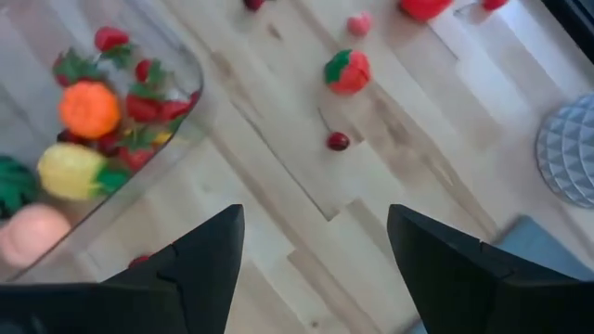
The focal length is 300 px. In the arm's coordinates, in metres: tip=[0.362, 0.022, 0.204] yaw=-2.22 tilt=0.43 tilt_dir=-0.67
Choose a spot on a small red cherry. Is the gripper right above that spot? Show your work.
Small red cherry: at (339, 142)
Where the gripper would land: (302, 197)
Error right in the picture ≈ 0.037 m
Error up in the picture ≈ 0.057 m
Picture right, in the arm's axes = (cos(yaw), sin(yaw)) = (cos(-2.22), sin(-2.22)) = (-0.605, -0.797)
Picture up, in the arm's axes = (-sin(yaw), cos(yaw)) = (0.797, -0.605)
Move = error right × picture right + error up × picture up = 0.037 × (-0.605, -0.797) + 0.057 × (0.797, -0.605) = (0.023, -0.064) m
Goal = tip + move = (0.362, 0.022) + (0.023, -0.064) = (0.385, -0.042) m
Length of the move = √(0.023² + (-0.064)²) = 0.068 m
Lined up (within 0.02 m)? 0.068 ≥ 0.02, so no
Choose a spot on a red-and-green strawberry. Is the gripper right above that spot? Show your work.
Red-and-green strawberry: at (348, 70)
Where the gripper would land: (302, 197)
Error right in the picture ≈ 0.043 m
Error up in the picture ≈ 0.123 m
Picture right, in the arm's axes = (cos(yaw), sin(yaw)) = (cos(-2.22), sin(-2.22)) = (-0.605, -0.797)
Picture up, in the arm's axes = (-sin(yaw), cos(yaw)) = (0.797, -0.605)
Move = error right × picture right + error up × picture up = 0.043 × (-0.605, -0.797) + 0.123 × (0.797, -0.605) = (0.072, -0.109) m
Goal = tip + move = (0.362, 0.022) + (0.072, -0.109) = (0.434, -0.087) m
Length of the move = √(0.072² + (-0.109)²) = 0.131 m
Lined up (within 0.02 m)? 0.131 ≥ 0.02, so no
